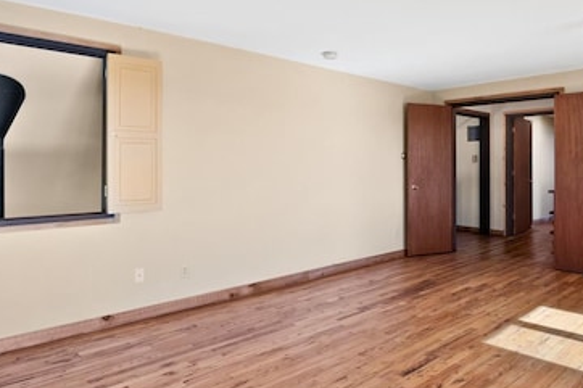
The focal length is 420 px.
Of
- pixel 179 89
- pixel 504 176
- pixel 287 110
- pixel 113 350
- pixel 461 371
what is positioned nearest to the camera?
pixel 461 371

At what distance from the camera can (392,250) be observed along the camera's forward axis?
5897mm

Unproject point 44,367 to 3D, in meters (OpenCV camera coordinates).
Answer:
(-1.57, 1.11, 3.12)

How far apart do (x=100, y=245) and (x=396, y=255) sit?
3.77m

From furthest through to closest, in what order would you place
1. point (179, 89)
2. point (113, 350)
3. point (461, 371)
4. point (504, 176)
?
point (504, 176) > point (179, 89) > point (113, 350) > point (461, 371)

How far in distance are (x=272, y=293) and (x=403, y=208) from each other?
2.49 meters

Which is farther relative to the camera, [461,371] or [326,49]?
[326,49]

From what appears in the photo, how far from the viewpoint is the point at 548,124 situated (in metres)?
8.59

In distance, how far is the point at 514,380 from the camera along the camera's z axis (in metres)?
2.49

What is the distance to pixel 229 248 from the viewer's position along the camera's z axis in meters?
4.37

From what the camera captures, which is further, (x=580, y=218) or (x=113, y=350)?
(x=580, y=218)

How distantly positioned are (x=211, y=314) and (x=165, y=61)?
2270mm

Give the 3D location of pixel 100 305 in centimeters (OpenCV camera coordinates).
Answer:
(-148, 87, 373)

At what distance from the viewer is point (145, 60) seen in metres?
3.68

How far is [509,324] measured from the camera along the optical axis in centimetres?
332

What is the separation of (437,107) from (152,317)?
4.52 metres

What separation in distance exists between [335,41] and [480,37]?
1.34 metres

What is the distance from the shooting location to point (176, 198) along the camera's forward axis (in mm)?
4030

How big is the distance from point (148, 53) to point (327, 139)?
219 cm

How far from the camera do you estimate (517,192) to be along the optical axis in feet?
24.1

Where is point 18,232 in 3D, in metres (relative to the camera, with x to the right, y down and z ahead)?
(-1.93, 0.26, 3.41)

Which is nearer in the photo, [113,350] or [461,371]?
[461,371]

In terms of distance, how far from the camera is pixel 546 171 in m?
8.78
